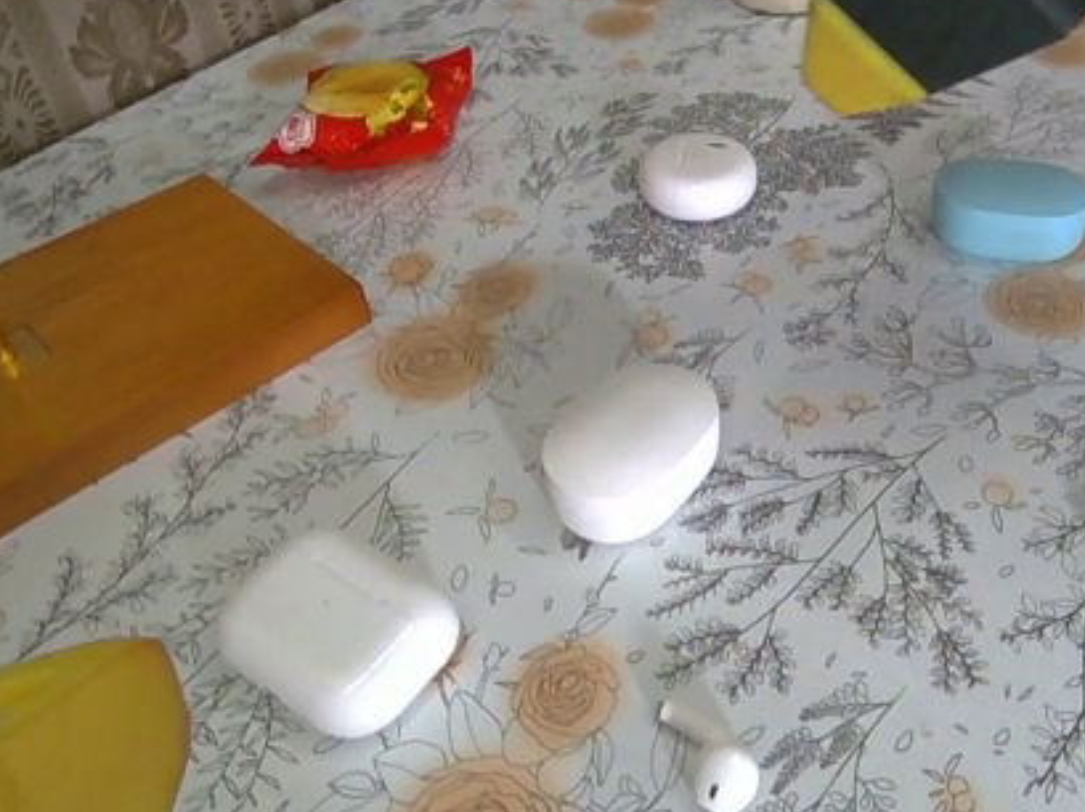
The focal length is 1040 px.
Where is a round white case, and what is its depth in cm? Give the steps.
Position in the image: (696, 179)
Opposite edges: (640, 177), (757, 177)
Span in the image = 757 - 640 = 117 px
True span ≈ 4.8 cm
Depth = focal length · true span / span in the image = 1040 · 4.8 / 117 = 42.7 cm
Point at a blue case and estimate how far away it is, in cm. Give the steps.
Position in the image: (1014, 205)
Opposite edges: (1012, 157), (1012, 264)
Span in the image = 264 - 157 = 107 px
True span ≈ 4.2 cm
Depth = focal length · true span / span in the image = 1040 · 4.2 / 107 = 40.8 cm
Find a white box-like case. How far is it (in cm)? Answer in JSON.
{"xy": [340, 635], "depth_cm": 25.5}
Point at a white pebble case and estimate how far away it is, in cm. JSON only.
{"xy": [632, 447], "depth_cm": 29.3}
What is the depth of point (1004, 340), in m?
0.362
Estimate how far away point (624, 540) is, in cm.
29.6
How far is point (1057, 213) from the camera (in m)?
0.380
